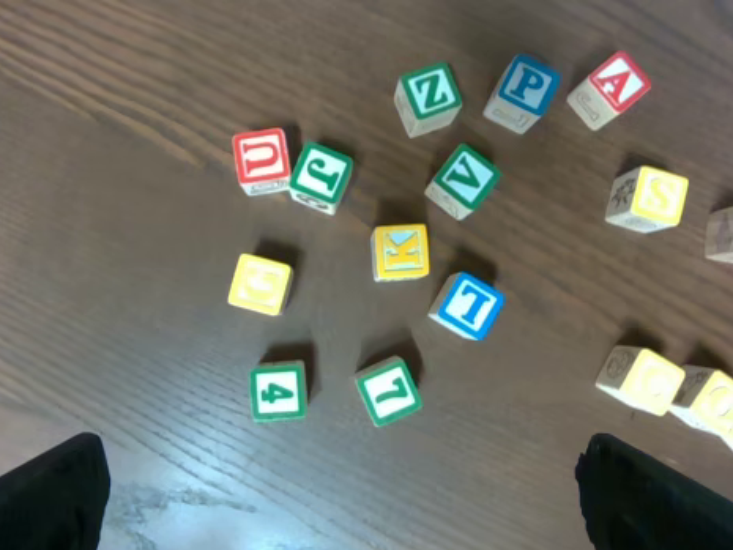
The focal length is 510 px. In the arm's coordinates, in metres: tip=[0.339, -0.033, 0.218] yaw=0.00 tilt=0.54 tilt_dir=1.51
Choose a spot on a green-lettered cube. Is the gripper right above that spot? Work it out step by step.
Green-lettered cube: at (278, 380)
Going straight down, the gripper lands at: (322, 368)
Error right in the picture: about -0.025 m
Error up in the picture: about -0.004 m
Picture right, in the arm's axes = (cos(yaw), sin(yaw)) = (cos(0.00), sin(0.00)) = (1.000, 0.000)
Picture up, in the arm's axes = (-sin(yaw), cos(yaw)) = (0.000, 1.000)
Move = error right * picture right + error up * picture up = -0.025 * (1.000, 0.000) + (-0.004) * (0.000, 1.000) = (-0.025, -0.004) m
Target = tip + move = (0.339, -0.033) + (-0.025, -0.004) = (0.314, -0.037) m
Distance to move = sqrt((-0.025)^2 + (-0.004)^2) = 0.025 m
Lined up (within 0.02 m)? 0.025 >= 0.02, so no
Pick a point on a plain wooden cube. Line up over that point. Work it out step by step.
Plain wooden cube: at (639, 379)
Going straight down, the gripper lands at: (322, 368)
Error right in the picture: about 0.182 m
Error up in the picture: about -0.001 m
Picture right, in the arm's axes = (cos(yaw), sin(yaw)) = (cos(0.00), sin(0.00)) = (1.000, 0.000)
Picture up, in the arm's axes = (-sin(yaw), cos(yaw)) = (0.000, 1.000)
Move = error right * picture right + error up * picture up = 0.182 * (1.000, 0.000) + (-0.001) * (0.000, 1.000) = (0.182, -0.001) m
Target = tip + move = (0.339, -0.033) + (0.182, -0.001) = (0.521, -0.034) m
Distance to move = sqrt(0.182^2 + (-0.001)^2) = 0.182 m
Lined up to begin with (within 0.02 m)? 0.182 >= 0.02, so no
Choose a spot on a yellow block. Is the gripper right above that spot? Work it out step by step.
Yellow block: at (260, 282)
Going straight down, the gripper lands at: (322, 368)
Error right in the picture: about -0.037 m
Error up in the picture: about 0.051 m
Picture right, in the arm's axes = (cos(yaw), sin(yaw)) = (cos(0.00), sin(0.00)) = (1.000, 0.000)
Picture up, in the arm's axes = (-sin(yaw), cos(yaw)) = (0.000, 1.000)
Move = error right * picture right + error up * picture up = -0.037 * (1.000, 0.000) + 0.051 * (0.000, 1.000) = (-0.037, 0.051) m
Target = tip + move = (0.339, -0.033) + (-0.037, 0.051) = (0.302, 0.018) m
Distance to move = sqrt((-0.037)^2 + 0.051^2) = 0.063 m
Lined up (within 0.02 m)? 0.063 >= 0.02, so no
